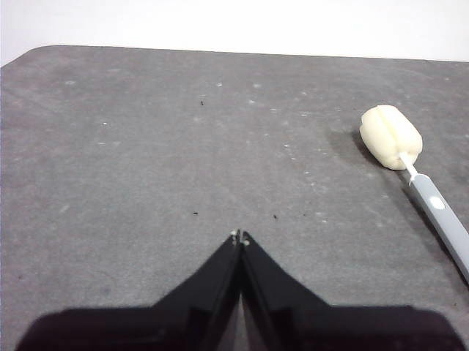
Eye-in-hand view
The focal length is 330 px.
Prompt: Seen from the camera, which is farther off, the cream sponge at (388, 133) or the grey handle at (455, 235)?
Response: The farther one is the cream sponge.

